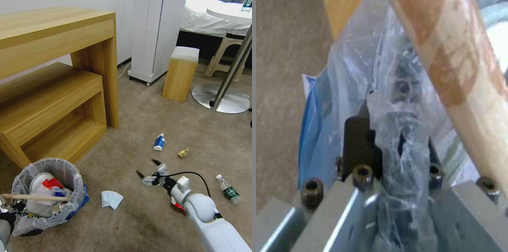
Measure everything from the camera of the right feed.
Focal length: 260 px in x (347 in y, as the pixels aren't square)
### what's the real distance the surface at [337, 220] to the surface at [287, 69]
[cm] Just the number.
39.5

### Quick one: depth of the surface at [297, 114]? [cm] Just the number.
41.7

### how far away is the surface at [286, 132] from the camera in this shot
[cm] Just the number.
40.3

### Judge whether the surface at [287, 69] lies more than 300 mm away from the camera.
Yes.

